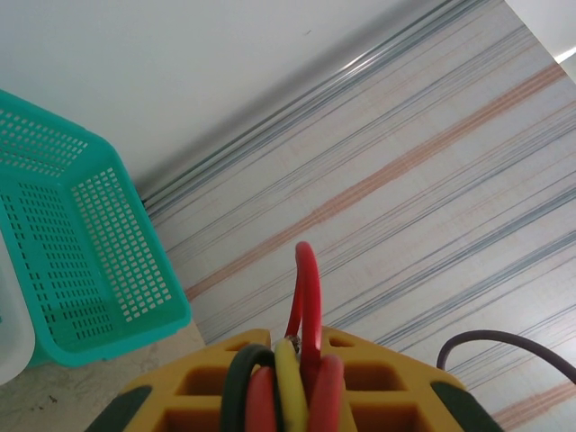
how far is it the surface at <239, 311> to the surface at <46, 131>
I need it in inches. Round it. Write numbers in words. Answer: twenty inches
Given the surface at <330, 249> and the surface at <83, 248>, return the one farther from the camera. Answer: the surface at <330, 249>
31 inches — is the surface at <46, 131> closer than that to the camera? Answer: yes
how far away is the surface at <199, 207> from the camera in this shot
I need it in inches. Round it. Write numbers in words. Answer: thirty-four inches
